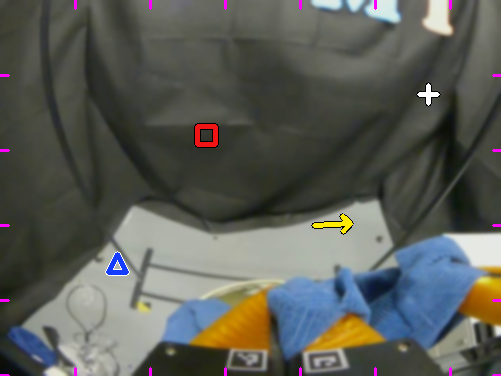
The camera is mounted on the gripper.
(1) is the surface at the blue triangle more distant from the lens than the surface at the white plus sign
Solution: Yes
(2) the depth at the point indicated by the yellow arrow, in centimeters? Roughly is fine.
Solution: 120 cm
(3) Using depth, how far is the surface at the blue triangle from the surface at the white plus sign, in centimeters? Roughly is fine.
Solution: 172 cm
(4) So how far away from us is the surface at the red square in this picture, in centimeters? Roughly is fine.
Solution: 96 cm
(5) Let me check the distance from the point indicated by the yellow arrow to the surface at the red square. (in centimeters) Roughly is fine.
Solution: 83 cm
